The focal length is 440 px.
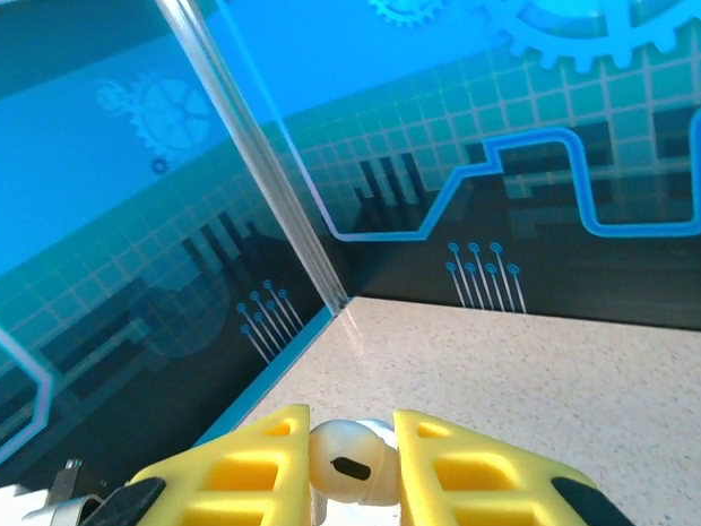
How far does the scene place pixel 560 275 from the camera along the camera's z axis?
2.082ft

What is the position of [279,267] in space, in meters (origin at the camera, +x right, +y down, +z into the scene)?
(-0.147, 0.009, 0.921)

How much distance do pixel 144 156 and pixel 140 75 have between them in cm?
13.1

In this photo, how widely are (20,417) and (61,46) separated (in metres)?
0.534

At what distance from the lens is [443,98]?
23.06 inches

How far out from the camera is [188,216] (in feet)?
2.558

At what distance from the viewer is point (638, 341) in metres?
0.578

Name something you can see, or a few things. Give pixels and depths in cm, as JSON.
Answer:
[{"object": "white earbud", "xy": [349, 464], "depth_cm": 8.2}]

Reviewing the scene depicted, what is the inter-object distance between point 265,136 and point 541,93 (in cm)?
51.4

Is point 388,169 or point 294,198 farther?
point 294,198

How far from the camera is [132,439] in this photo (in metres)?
0.717

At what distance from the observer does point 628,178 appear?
0.504 m

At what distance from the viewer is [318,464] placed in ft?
0.262

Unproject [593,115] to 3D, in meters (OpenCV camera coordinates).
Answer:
(0.269, -0.163, 0.489)

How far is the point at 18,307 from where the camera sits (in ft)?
1.996

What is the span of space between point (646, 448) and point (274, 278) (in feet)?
2.200

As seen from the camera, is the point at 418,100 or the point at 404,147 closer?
the point at 418,100

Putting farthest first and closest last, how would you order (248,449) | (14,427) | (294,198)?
(294,198)
(14,427)
(248,449)
